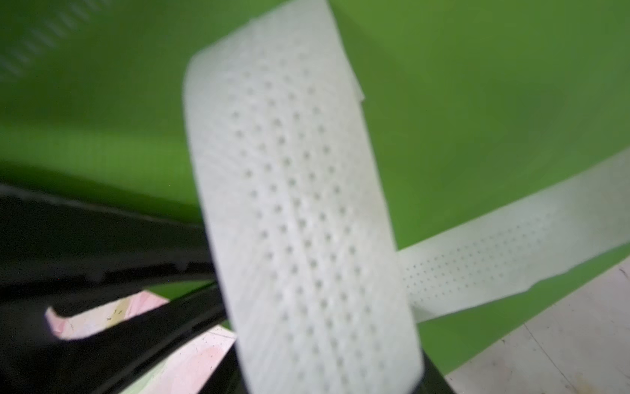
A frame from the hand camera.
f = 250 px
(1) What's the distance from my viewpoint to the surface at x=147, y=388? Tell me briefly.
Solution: Estimated at 22.5cm.
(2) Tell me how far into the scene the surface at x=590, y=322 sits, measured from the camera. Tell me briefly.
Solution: About 14.7cm from the camera.
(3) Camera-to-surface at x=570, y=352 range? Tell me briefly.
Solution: Somewhere near 14.6cm.
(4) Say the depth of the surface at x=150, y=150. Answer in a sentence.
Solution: It's about 5.5cm away.
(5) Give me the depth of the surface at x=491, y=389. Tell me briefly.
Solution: 15.3cm from the camera.
